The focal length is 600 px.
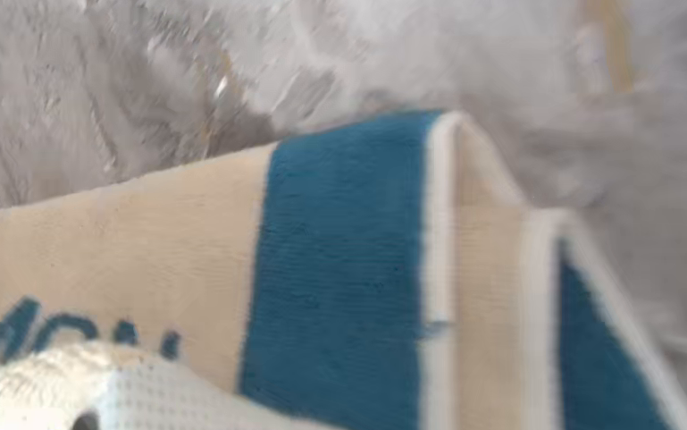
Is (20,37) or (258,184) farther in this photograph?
(20,37)

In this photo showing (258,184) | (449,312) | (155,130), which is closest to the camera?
(449,312)

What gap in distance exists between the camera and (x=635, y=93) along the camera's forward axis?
0.203 meters

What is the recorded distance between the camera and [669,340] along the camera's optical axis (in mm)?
198

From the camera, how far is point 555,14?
0.207 metres

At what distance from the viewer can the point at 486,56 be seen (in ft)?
0.684

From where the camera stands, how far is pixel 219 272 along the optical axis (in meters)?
0.195

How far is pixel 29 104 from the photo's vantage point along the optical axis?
232 mm

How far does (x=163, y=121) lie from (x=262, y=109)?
38 millimetres

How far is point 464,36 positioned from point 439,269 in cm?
7.5

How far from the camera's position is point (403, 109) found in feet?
0.691

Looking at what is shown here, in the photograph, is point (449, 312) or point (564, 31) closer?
point (449, 312)

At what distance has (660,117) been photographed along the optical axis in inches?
7.95

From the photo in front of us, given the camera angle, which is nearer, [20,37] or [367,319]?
[367,319]

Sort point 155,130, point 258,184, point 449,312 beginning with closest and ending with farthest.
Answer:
point 449,312 < point 258,184 < point 155,130

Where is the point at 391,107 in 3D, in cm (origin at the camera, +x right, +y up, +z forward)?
(1.4, 3.3, 21.1)

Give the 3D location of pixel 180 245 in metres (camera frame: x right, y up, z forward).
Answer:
(-0.053, -0.011, 0.201)

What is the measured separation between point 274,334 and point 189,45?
0.348ft

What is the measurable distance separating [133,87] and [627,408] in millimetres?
168

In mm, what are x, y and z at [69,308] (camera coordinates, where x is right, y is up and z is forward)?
(-93, -33, 200)

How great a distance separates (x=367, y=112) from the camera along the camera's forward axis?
212mm

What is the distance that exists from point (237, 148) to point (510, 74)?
0.086 m
